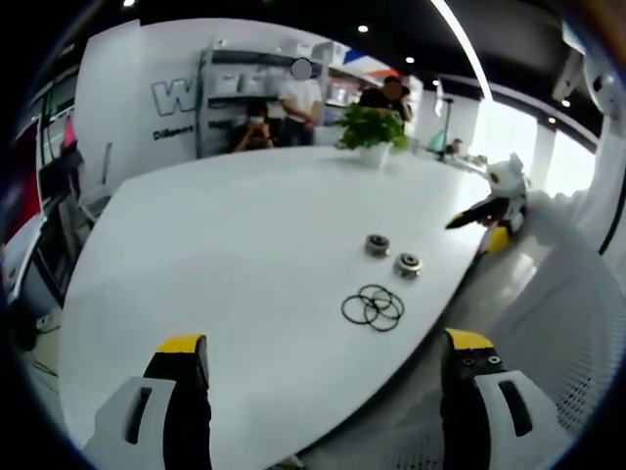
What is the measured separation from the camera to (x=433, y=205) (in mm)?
566

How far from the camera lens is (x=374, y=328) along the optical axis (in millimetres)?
210

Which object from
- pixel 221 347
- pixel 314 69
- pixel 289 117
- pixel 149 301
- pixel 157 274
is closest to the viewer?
pixel 221 347

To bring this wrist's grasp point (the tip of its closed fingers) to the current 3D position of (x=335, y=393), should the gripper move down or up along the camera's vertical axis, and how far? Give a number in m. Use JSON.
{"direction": "down", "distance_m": 0.077}

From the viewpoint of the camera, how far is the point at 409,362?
184 mm

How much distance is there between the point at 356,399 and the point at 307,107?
84.53 inches

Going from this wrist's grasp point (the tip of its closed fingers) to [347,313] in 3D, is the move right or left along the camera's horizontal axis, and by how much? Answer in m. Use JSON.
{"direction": "right", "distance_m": 0.029}

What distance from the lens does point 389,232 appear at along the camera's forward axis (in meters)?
0.392

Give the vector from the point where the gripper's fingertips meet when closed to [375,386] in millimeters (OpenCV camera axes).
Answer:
(48, 77, 37)

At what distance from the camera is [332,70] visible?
2.079 m

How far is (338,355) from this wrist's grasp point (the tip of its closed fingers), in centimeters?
8.7

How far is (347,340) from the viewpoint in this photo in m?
0.197

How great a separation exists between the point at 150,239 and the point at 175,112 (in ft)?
7.946

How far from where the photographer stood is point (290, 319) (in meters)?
0.214

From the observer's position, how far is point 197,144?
203.7 cm

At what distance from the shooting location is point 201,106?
1.799m

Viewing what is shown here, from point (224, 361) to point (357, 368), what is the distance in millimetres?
129

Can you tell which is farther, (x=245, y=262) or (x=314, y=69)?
(x=314, y=69)

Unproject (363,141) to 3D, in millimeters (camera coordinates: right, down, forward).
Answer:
(198, -445, 853)

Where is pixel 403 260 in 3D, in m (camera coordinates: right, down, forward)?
(0.122, 0.031, 0.286)

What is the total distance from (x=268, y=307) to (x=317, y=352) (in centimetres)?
7.7

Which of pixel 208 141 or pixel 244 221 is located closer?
pixel 244 221

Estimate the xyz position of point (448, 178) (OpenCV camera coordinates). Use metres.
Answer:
(0.752, -0.357, 1.008)

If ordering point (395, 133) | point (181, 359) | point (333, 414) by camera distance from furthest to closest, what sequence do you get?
1. point (395, 133)
2. point (333, 414)
3. point (181, 359)

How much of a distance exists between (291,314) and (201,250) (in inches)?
7.55

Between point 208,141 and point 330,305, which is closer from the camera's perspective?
point 330,305

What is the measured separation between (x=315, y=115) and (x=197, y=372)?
216.7cm
